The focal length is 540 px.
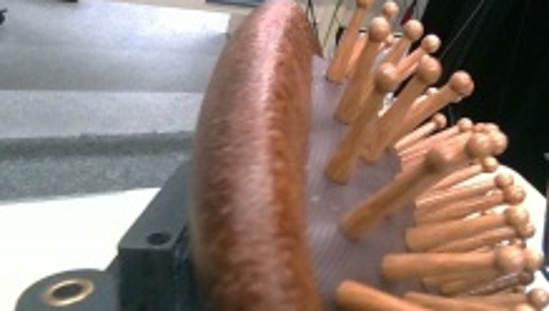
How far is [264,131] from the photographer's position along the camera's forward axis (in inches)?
2.87

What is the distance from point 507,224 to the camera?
8.9 cm

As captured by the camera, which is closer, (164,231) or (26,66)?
(164,231)

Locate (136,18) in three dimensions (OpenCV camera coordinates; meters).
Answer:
(-0.480, -0.484, 1.982)

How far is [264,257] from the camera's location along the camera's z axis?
65 mm

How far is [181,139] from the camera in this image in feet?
4.92

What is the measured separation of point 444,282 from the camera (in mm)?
88

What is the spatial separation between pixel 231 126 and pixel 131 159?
4.419 ft

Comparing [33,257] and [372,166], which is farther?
[33,257]

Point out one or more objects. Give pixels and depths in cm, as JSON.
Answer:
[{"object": "brush", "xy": [244, 226], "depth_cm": 6.6}]

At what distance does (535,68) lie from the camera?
1.36 m

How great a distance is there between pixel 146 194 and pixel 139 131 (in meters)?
1.13

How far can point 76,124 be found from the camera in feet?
4.68

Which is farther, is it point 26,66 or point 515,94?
point 26,66

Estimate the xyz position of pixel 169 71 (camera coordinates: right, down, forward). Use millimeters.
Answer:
(-324, -265, 1755)

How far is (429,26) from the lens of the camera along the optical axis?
4.309ft

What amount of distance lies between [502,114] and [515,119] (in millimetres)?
38
